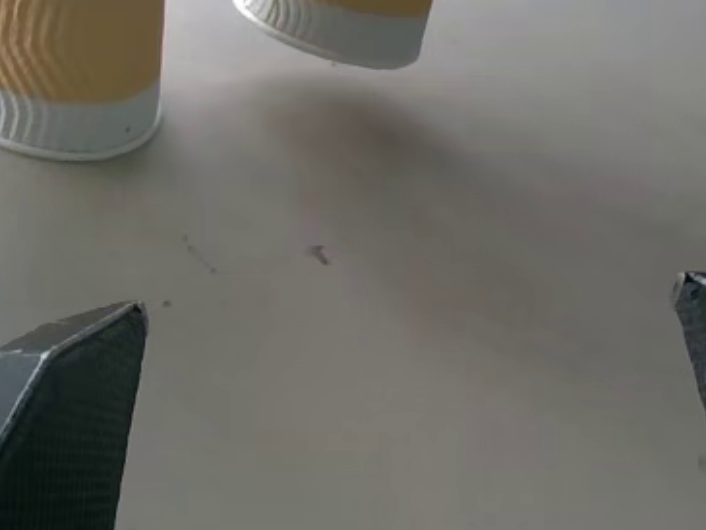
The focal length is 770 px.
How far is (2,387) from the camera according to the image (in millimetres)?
69

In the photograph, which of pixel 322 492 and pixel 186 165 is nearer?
pixel 322 492

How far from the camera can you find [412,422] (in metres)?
0.191

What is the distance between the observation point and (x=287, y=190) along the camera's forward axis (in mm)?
249

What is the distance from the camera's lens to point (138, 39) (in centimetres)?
21.8

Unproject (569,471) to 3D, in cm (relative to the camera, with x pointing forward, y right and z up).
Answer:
(19.4, 5.5, -5.3)

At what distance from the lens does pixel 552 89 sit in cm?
37.9

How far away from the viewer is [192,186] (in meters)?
0.236

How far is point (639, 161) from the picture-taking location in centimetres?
34.7

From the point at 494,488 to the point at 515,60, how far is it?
0.268 meters

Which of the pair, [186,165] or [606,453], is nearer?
[606,453]

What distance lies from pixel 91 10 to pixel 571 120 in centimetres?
23.4

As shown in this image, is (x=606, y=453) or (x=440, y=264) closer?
(x=606, y=453)

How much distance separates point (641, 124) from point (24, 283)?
0.306 metres

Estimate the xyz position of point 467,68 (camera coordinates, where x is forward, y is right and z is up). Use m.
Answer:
(0.368, 0.055, 0.094)

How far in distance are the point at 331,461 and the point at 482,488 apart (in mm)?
37

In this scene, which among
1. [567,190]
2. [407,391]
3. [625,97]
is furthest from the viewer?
[625,97]

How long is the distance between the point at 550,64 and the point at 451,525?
0.975ft

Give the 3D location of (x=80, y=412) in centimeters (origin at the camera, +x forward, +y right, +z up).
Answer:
(7.7, -2.8, -1.5)

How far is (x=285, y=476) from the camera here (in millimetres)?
166

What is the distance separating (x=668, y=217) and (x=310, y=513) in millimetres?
220

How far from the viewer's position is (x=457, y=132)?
12.43 inches

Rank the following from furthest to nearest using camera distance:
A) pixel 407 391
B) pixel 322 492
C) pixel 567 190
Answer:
pixel 567 190 > pixel 407 391 > pixel 322 492
